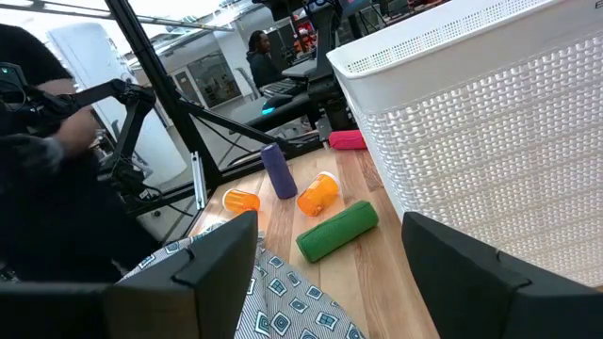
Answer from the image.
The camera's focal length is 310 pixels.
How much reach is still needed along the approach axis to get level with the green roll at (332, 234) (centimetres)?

23.6 centimetres

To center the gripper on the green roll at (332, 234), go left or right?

right

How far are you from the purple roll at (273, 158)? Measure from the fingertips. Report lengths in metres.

0.449 metres

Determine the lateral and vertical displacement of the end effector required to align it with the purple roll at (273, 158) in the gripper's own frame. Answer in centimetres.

left 6.3 centimetres, down 11.6 centimetres

